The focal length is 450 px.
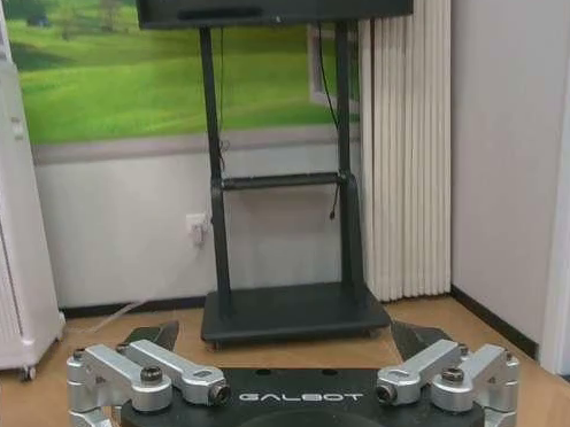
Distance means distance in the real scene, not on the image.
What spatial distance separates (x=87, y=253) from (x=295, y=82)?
45.58 inches

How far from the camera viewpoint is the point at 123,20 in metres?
1.75

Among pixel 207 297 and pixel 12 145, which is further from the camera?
pixel 207 297

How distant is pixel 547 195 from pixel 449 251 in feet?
2.05

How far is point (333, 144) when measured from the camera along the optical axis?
6.481ft

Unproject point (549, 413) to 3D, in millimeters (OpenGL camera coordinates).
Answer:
(737, -560, -1264)

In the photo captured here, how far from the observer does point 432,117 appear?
1.86 metres

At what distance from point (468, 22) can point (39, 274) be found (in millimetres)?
1853

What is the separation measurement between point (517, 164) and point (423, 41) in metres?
0.61

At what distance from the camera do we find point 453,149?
1918 millimetres

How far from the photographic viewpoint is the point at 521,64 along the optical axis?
58.51 inches

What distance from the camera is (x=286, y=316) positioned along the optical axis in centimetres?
173.4

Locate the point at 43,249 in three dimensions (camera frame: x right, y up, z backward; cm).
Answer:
(-90.2, -13.5, -162.5)

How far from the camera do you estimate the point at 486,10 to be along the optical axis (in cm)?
163.5

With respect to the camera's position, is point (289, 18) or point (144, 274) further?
point (144, 274)

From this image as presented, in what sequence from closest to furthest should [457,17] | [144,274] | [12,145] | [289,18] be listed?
[12,145], [289,18], [457,17], [144,274]

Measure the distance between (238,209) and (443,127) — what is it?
91.8cm

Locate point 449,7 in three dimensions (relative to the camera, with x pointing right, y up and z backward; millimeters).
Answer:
(638, 801, -1789)

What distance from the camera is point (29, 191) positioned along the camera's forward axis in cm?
155.3

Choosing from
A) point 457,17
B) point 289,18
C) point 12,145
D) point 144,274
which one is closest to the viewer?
point 12,145

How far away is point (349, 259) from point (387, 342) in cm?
40.1

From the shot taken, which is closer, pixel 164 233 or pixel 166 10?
pixel 166 10

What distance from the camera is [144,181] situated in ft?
6.20
